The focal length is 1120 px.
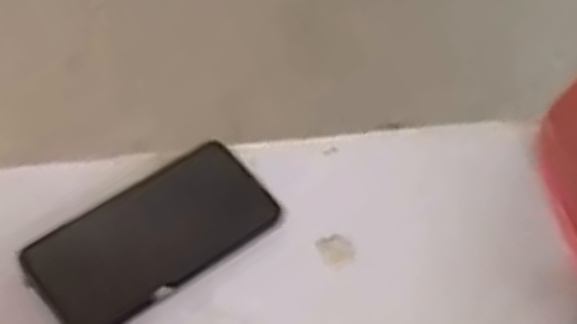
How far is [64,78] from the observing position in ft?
8.825

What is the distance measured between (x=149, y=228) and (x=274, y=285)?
0.292 feet

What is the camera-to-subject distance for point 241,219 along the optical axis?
2.438 ft

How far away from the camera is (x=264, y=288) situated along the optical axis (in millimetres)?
718

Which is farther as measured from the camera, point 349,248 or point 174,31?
point 174,31

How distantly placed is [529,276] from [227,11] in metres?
2.083

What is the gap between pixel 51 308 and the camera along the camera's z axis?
0.692 m

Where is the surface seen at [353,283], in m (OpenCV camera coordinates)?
(0.042, 0.079, 0.735)

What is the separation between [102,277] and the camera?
2.289ft

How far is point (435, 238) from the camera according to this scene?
0.758 metres

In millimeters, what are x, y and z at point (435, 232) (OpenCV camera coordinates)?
(97, 47, 760)

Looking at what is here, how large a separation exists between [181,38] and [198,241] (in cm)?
207.4

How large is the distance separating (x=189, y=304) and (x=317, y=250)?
97mm

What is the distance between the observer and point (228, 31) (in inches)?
109.76

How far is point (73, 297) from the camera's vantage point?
0.688 meters

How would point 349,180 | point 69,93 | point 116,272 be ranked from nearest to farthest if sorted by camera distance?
point 116,272, point 349,180, point 69,93

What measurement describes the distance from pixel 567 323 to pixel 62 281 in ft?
1.049

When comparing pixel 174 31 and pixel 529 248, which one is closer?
pixel 529 248

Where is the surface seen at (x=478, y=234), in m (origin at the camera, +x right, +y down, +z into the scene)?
(0.126, 0.048, 0.759)

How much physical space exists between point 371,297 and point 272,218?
84 millimetres

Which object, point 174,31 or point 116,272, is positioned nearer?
point 116,272

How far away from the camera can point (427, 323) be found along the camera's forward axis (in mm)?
726

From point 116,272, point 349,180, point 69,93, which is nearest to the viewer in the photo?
point 116,272
